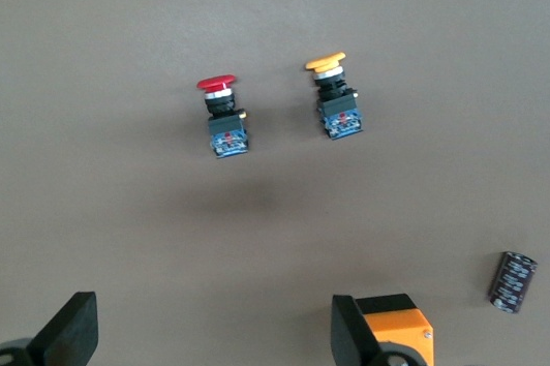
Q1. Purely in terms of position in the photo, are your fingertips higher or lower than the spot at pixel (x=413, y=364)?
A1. higher

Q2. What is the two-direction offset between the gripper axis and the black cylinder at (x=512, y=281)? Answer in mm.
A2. 308 mm right, 106 mm down

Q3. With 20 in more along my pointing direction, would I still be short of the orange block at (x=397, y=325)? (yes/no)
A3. no

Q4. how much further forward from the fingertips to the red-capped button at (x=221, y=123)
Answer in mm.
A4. about 237 mm

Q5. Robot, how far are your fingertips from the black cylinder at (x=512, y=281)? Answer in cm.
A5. about 42 cm

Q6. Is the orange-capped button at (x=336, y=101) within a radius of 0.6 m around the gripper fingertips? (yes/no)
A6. yes

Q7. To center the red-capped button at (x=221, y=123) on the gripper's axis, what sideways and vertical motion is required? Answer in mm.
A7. 9 mm left, 68 mm up

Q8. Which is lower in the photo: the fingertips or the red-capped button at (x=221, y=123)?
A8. the fingertips

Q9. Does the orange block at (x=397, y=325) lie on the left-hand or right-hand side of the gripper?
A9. right

